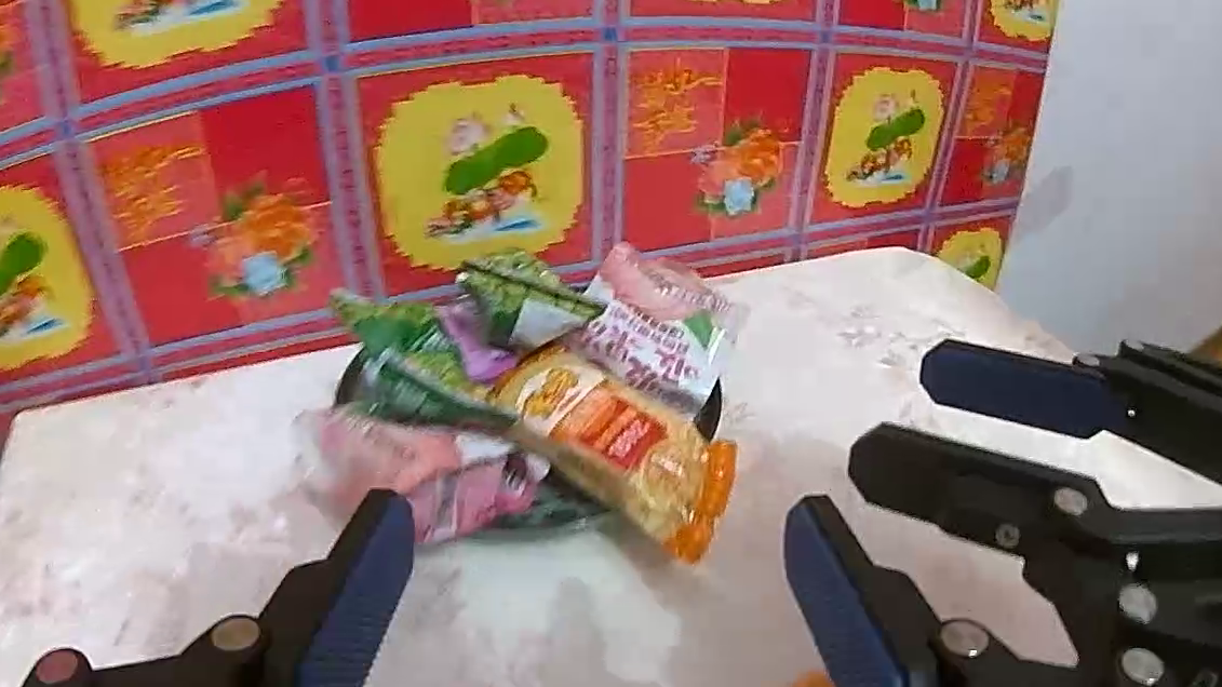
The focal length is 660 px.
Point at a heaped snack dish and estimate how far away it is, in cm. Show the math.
Pixel: (613, 438)
Opposite edges: (519, 366), (721, 513)
Span in the image = sqrt((721 - 519)**2 + (513 - 366)**2) = 250 px
True span ~ 9.7 cm
Depth = focal length * true span / span in the image = 660 * 9.7 / 250 = 25.6 cm
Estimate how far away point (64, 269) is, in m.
0.28
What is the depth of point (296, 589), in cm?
8.5
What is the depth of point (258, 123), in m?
0.29
